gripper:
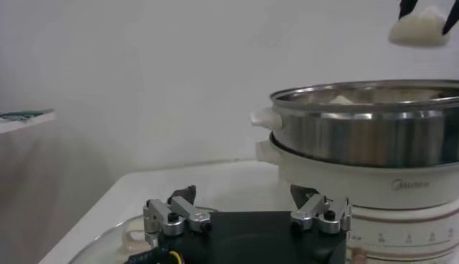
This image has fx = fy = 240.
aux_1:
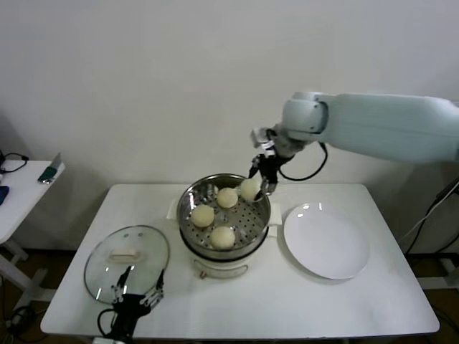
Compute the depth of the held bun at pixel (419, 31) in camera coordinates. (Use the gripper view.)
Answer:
33.4 cm
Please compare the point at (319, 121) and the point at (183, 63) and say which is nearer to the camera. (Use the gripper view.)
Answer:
the point at (319, 121)
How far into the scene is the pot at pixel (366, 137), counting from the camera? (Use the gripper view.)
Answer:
25.6 cm
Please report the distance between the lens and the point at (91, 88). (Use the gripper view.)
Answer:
63.7 cm
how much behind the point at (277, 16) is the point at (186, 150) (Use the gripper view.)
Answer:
9.3 cm
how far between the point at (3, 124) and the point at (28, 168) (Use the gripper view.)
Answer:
33.9 cm
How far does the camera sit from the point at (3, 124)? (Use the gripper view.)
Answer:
43.2 cm
